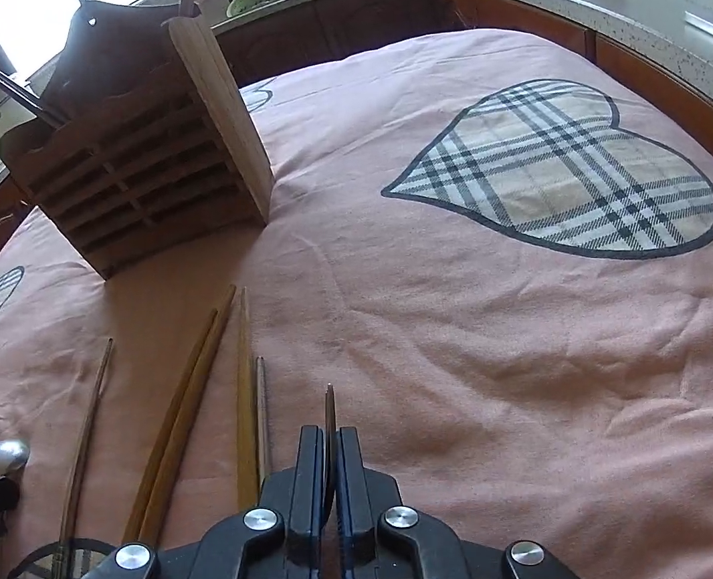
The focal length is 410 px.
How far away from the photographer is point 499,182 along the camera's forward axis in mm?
207

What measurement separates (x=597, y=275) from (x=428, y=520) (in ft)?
0.42

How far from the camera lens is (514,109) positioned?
0.846 ft

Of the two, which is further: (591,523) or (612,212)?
(612,212)

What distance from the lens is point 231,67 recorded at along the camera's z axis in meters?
1.17

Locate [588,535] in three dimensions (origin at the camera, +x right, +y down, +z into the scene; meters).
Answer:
(0.069, 0.067, 0.089)

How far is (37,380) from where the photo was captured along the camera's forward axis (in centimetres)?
20.8

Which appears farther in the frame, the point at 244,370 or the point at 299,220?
the point at 299,220

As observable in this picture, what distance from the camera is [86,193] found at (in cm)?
21.4

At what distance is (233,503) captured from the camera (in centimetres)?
12.8

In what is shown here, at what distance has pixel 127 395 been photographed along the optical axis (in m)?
0.18

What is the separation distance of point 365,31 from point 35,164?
121.2cm

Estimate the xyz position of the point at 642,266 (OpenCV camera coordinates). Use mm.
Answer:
(122, -13, 145)

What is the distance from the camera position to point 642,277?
14.2 centimetres

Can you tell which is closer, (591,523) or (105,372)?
(591,523)

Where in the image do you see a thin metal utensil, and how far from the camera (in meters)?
(330, 408), 0.143 meters

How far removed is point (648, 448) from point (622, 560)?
0.04 metres

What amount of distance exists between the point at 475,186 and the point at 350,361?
11.9 centimetres
